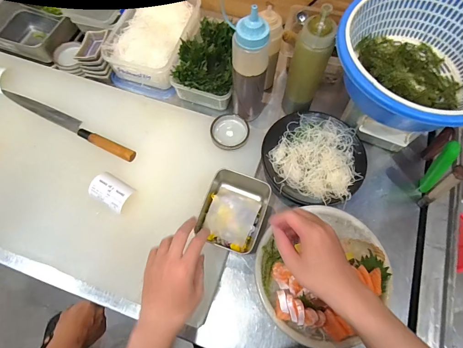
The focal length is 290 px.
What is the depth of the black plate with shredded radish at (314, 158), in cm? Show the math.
Edges: (261, 158), (367, 158)
Actual span across the view ≈ 22.2 cm
Apparent span = 367 - 261 = 106 px
Distance from the camera = focal length * actual span / apparent span = 290 * 22.2 / 106 = 60.7 cm
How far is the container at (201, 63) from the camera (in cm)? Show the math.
Edges: (205, 16), (205, 107)
Actual span across the view ≈ 20.9 cm
Apparent span = 107 - 16 = 91 px
Distance from the camera = focal length * actual span / apparent span = 290 * 20.9 / 91 = 66.6 cm
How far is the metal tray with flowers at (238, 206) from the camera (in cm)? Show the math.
Edges: (246, 175), (221, 247)
Actual span across the view ≈ 13.7 cm
Apparent span = sqrt((246 - 221)^2 + (247 - 175)^2) = 76 px
Distance from the camera = focal length * actual span / apparent span = 290 * 13.7 / 76 = 52.3 cm
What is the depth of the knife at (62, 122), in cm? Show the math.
Edges: (1, 89), (134, 158)
Actual span across the view ≈ 32.2 cm
Apparent span = sqrt((134 - 1)^2 + (158 - 89)^2) = 150 px
Distance from the camera = focal length * actual span / apparent span = 290 * 32.2 / 150 = 62.3 cm
